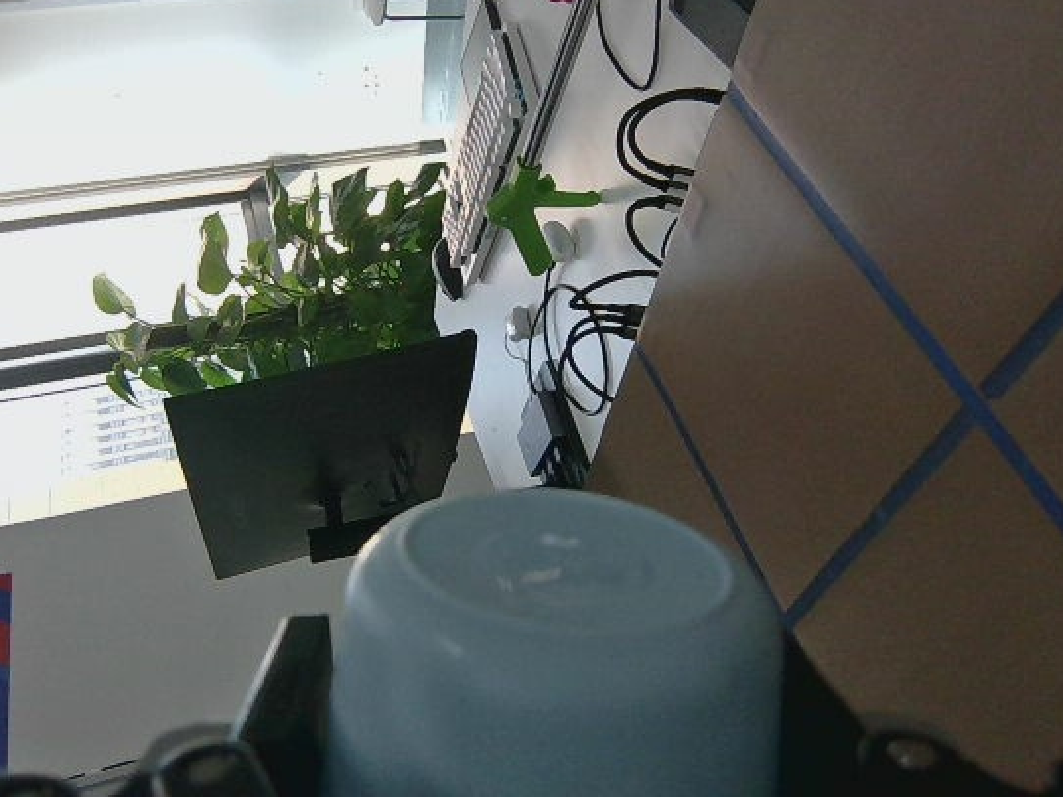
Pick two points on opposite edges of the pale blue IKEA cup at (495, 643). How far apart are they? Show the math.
Physical span: about 5.8 cm
Opposite edges: (336, 643), (781, 643)
Span in pixels = 781 - 336 = 445 px
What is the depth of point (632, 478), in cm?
77.9
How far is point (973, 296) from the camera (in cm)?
39.6
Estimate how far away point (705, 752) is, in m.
0.10
